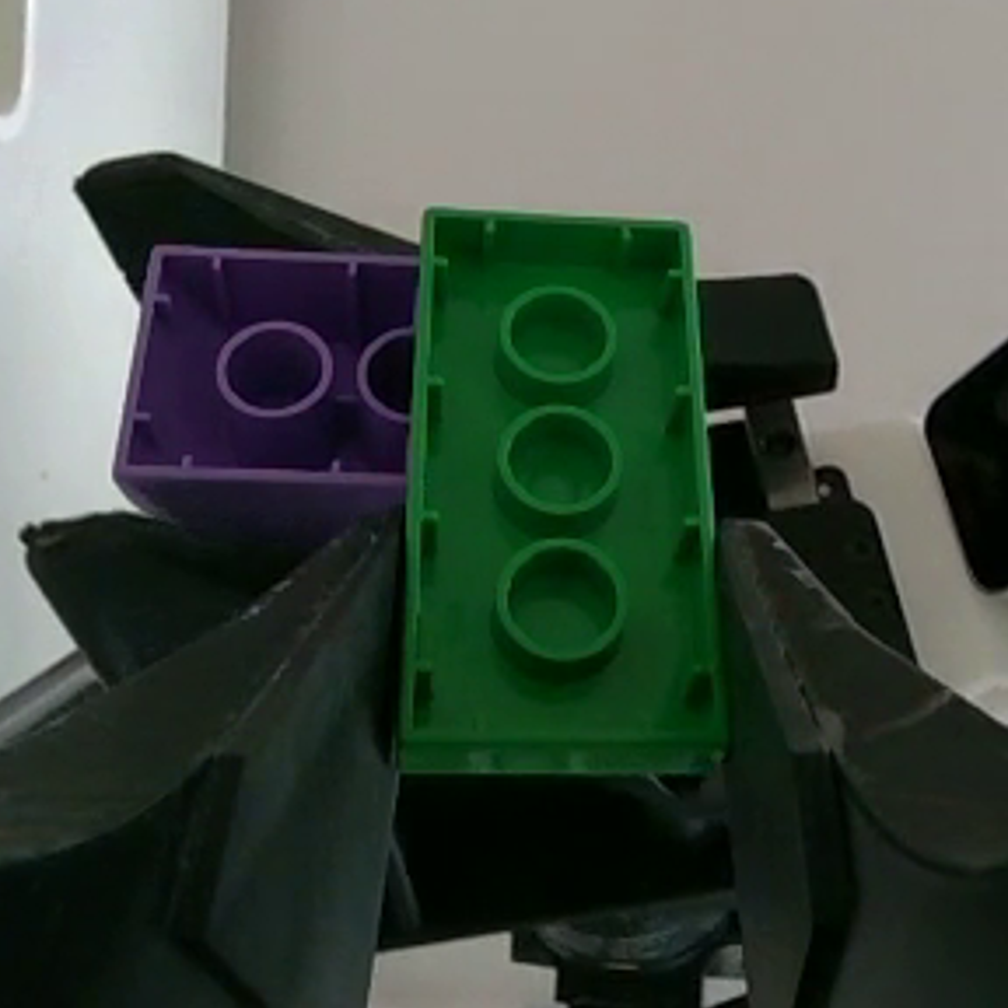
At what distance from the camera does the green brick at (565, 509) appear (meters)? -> I'd estimate 0.139 meters.
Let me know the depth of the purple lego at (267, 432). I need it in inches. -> Looks like 6.4 inches.
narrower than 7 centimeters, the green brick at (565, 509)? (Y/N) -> Y
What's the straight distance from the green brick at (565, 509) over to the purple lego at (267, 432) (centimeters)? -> I get 4.4 centimeters.
